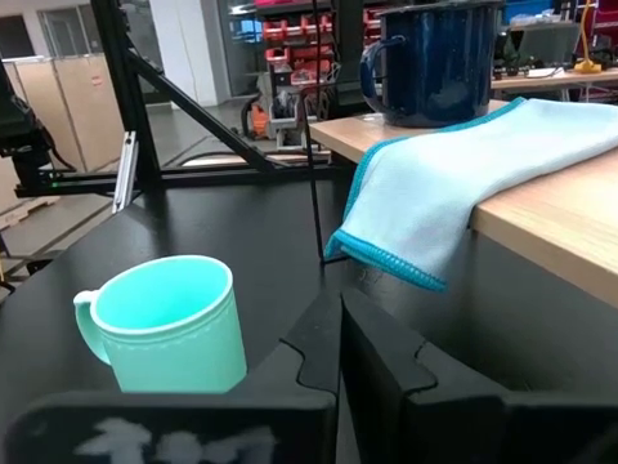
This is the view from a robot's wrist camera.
Is the gap between the fingertips and the turquoise cup located at (164, 361) smaller than 7 centimetres? Answer yes or no.
no

how do i move the hand so it points straight at the navy mug located at (437, 45), left/right and up/down
The offset is 9.3 centimetres right and 7.8 centimetres up.

i need the depth for the handle located at (81, 300)
Around 28.6 centimetres.

Forward gap along the approach axis between gripper tips and the navy mug located at (437, 45)?
24.2 centimetres in the pointing direction.

State the lateral offset of the handle located at (81, 300) with respect to the gripper tips.
About 16.0 centimetres left.

